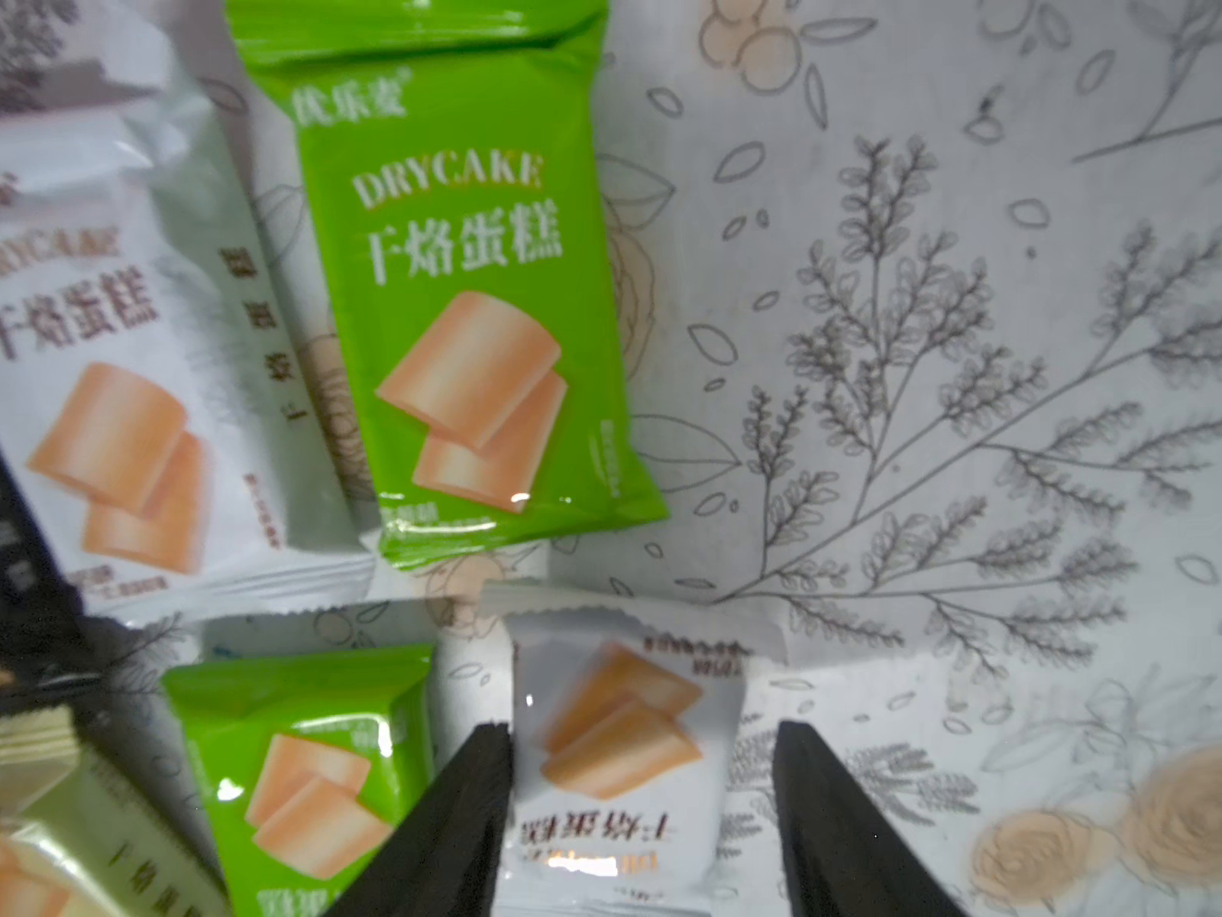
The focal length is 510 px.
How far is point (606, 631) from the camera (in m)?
0.087
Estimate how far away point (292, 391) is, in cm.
8.8
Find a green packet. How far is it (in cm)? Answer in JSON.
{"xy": [305, 730], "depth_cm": 9.4}
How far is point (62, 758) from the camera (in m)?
0.096
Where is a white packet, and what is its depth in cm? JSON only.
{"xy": [626, 708], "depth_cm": 9.1}
